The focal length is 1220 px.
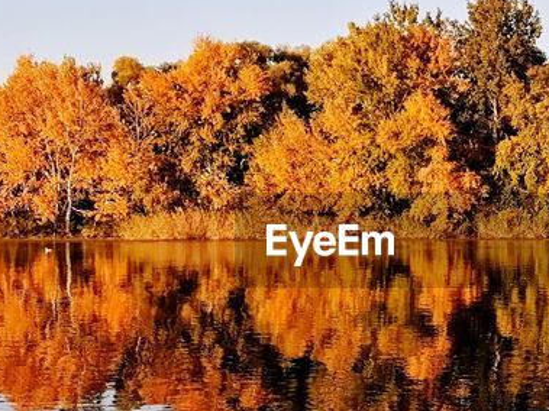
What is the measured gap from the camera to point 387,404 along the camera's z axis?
76.4 feet

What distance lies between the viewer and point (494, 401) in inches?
908

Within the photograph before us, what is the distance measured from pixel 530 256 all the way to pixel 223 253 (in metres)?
19.1

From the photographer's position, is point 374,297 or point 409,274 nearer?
point 374,297

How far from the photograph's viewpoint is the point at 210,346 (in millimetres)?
31924

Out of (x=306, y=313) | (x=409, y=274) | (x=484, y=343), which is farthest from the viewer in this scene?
(x=409, y=274)

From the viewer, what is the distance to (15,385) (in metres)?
27.0

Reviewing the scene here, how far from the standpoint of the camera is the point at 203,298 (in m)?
45.3

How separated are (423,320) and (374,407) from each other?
14.1 m

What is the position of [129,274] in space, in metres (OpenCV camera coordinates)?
(-6.61, 3.26, 59.58)

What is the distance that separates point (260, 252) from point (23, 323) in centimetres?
4002

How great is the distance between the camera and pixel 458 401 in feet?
76.3

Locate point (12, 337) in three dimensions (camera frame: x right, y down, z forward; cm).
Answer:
(-696, 363, 3504)

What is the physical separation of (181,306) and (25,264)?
28.0 metres

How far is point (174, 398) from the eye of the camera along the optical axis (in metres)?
24.7

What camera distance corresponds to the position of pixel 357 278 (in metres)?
54.2

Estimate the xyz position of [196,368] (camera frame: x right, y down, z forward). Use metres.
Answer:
(-1.71, 3.70, 28.40)

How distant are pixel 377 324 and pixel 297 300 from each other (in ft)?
27.6

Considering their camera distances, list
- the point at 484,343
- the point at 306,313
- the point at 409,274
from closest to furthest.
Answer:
the point at 484,343 < the point at 306,313 < the point at 409,274

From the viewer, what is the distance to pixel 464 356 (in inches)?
1144

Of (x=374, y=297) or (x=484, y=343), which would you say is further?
(x=374, y=297)

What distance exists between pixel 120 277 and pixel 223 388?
1287 inches
